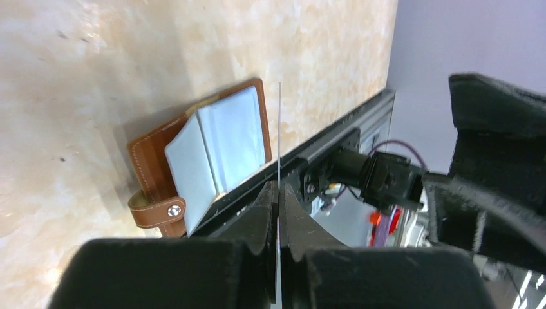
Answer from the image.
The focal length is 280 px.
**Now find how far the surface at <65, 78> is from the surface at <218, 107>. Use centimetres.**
11.6

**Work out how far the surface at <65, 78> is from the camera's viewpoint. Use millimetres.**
167

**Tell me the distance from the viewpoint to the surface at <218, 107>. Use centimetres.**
25.6

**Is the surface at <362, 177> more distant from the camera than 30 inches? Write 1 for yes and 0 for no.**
0

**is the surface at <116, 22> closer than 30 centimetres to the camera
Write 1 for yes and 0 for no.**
1

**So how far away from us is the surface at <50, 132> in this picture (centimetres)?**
16.9

